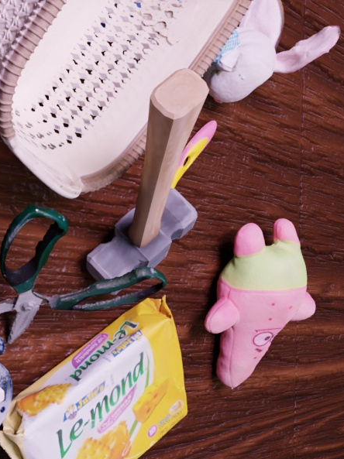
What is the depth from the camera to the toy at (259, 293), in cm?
90.8
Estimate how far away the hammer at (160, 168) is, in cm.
60.1
